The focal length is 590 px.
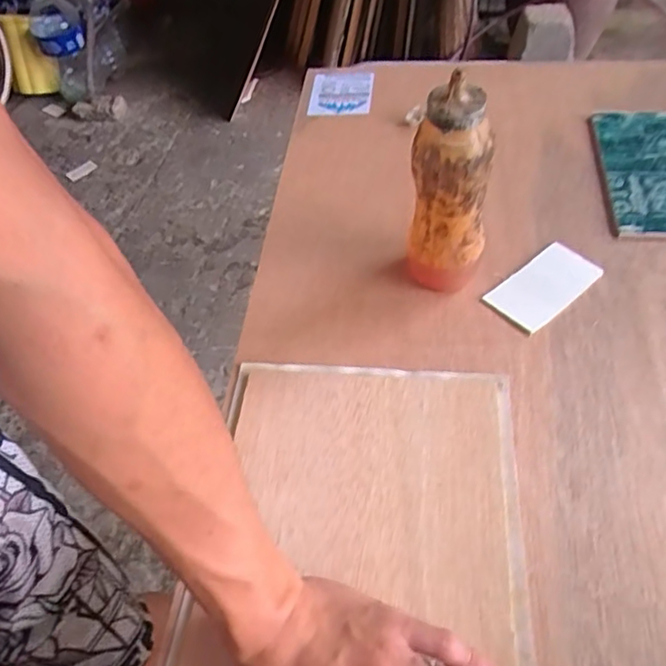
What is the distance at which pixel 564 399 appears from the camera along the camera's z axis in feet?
1.408

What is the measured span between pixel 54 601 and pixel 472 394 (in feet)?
1.228

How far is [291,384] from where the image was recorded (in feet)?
1.523

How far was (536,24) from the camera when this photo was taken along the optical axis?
5.348 ft

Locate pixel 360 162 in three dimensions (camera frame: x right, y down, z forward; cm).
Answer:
(2.9, -18.2, 62.9)

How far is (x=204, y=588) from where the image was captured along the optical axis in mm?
276

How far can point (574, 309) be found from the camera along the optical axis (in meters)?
0.474

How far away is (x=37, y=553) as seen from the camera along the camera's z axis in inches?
18.32

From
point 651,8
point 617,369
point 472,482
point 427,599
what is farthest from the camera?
point 651,8

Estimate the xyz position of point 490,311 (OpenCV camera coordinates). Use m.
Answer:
(0.130, -0.017, 0.486)

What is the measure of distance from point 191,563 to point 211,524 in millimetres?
22

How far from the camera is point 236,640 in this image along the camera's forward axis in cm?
29.5

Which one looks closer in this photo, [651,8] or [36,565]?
[36,565]

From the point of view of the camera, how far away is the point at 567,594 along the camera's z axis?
0.350 meters

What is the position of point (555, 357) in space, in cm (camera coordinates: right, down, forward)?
(17.2, 1.9, 45.4)

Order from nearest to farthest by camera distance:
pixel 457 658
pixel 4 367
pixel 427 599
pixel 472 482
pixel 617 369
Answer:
pixel 4 367
pixel 457 658
pixel 427 599
pixel 472 482
pixel 617 369

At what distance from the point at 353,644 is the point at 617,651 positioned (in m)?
0.151

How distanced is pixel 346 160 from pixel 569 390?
341 mm

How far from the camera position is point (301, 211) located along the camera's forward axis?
590 mm

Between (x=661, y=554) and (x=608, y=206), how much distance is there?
12.52 inches

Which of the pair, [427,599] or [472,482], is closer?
[427,599]

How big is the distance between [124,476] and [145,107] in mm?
2362

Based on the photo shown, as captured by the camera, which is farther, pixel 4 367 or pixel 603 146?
pixel 603 146
